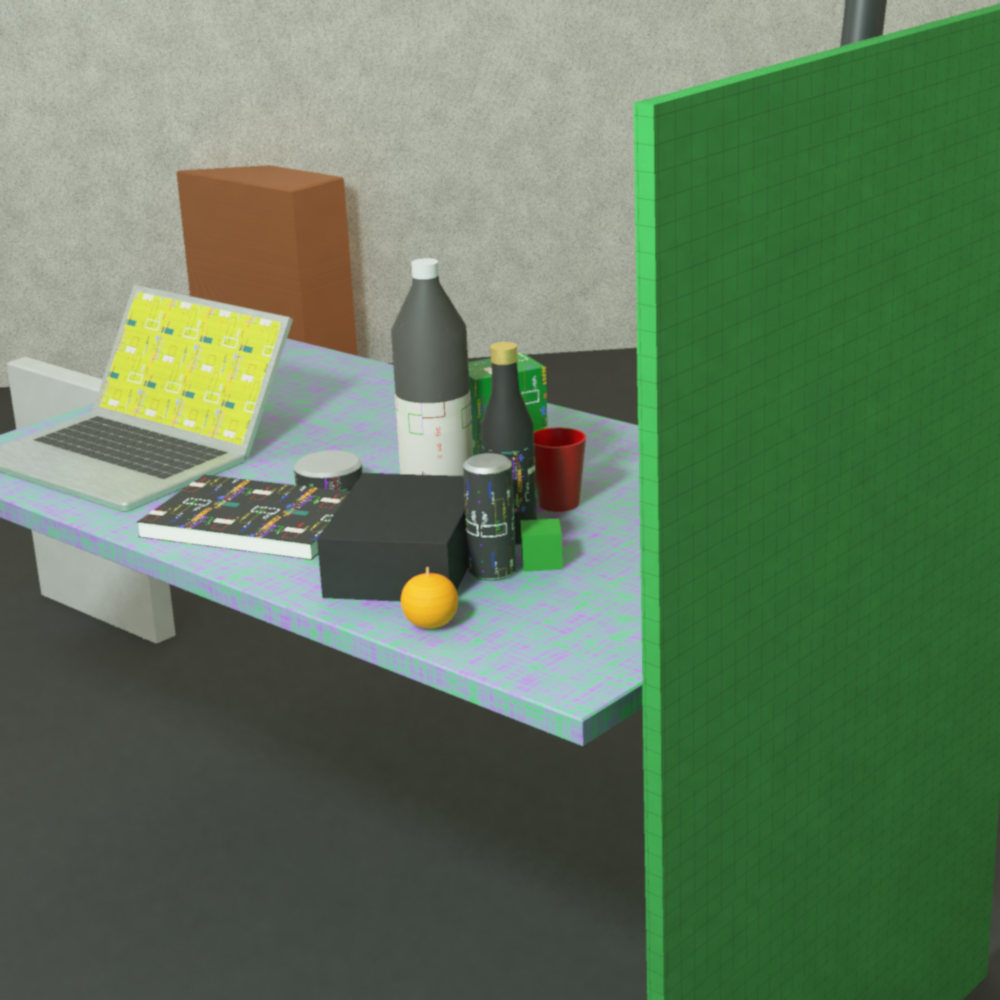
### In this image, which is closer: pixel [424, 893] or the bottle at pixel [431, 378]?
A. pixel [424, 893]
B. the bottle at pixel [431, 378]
B

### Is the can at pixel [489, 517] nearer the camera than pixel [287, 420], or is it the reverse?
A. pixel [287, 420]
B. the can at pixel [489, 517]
B

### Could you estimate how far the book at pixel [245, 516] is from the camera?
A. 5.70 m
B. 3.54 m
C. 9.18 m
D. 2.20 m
D

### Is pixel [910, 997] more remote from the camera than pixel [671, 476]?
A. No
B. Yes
B

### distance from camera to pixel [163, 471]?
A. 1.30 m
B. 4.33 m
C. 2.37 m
C

